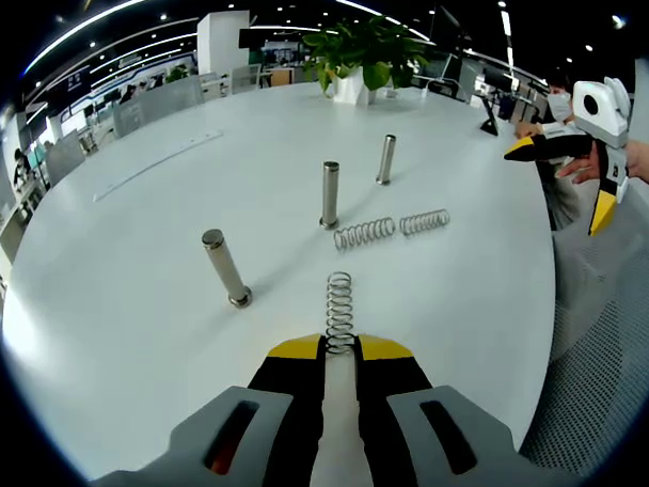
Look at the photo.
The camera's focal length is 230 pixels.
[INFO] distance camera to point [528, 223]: 8.4 inches
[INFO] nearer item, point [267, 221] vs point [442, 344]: point [442, 344]
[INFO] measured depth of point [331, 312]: 5.5 inches
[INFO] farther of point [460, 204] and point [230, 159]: point [230, 159]
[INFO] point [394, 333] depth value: 5.1 inches
